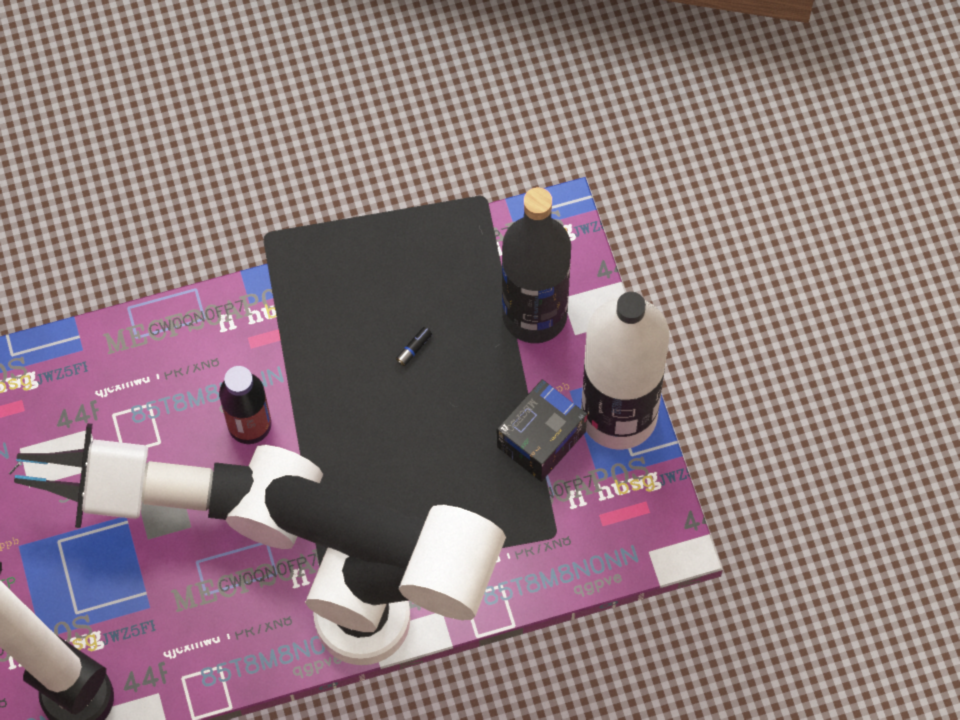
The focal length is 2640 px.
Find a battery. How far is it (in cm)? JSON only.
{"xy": [414, 346], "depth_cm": 303.9}
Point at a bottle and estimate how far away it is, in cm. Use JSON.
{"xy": [624, 371], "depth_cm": 278.9}
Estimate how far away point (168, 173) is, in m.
3.965
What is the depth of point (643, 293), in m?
3.884
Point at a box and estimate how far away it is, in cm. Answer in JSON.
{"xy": [541, 430], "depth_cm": 295.1}
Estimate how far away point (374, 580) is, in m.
2.692
